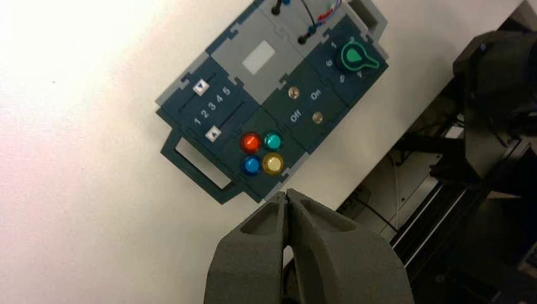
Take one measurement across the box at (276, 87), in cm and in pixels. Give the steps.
Actual span ≈ 22.0 cm
Edges: (220, 35), (328, 135)
Apparent span = sqrt((328 - 220)^2 + (135 - 35)^2) = 147 px
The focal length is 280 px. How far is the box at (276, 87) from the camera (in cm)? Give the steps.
Depth = focal length * actual span / apparent span = 280 * 22.0 / 147 = 41.9 cm
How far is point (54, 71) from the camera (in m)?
0.421
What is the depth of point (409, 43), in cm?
55.1
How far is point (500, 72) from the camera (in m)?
0.440
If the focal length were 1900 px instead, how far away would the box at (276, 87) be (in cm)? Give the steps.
Depth = focal length * actual span / apparent span = 1900 * 22.0 / 147 = 284.4 cm
